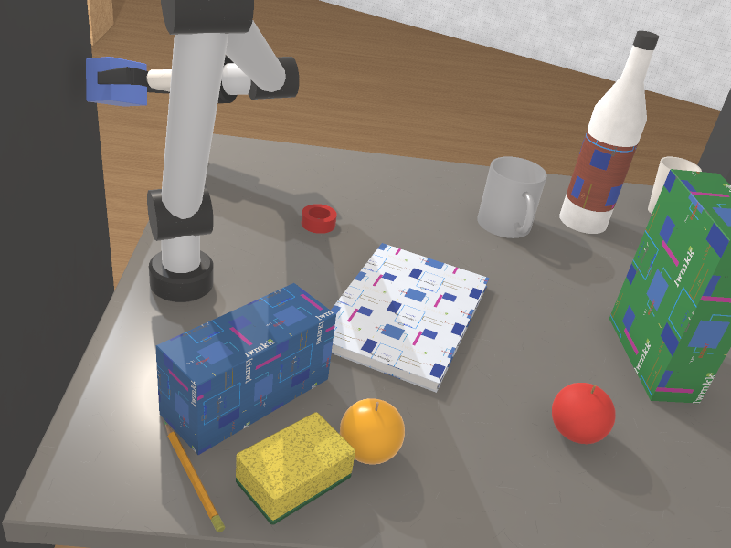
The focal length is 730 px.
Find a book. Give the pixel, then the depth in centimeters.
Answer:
[406, 315], 89.2 centimeters

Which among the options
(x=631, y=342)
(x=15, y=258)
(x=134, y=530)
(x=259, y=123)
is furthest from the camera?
(x=259, y=123)

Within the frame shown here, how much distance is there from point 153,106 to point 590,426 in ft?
7.939

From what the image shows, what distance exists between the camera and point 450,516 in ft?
2.228

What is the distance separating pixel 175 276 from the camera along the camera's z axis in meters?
0.865

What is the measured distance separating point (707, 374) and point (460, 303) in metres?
0.294

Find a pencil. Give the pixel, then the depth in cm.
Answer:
[195, 480], 66.7 cm

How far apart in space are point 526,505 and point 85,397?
0.452 metres

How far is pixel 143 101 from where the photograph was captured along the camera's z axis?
1164mm

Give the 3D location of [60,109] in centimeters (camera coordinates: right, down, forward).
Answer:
(-45.3, -24.5, 108.4)

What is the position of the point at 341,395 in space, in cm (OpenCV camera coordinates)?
(-2.6, 13.1, 78.9)

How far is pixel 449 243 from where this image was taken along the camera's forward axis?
1.067 metres

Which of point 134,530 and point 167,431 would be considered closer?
point 134,530

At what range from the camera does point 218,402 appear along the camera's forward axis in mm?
681

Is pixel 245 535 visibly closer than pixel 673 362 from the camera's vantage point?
Yes

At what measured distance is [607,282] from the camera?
103.4cm

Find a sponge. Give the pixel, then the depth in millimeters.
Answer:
(294, 467), 654 millimeters

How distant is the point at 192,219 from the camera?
828 mm

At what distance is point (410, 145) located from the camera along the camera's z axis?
9.114ft

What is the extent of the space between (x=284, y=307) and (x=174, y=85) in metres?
0.241
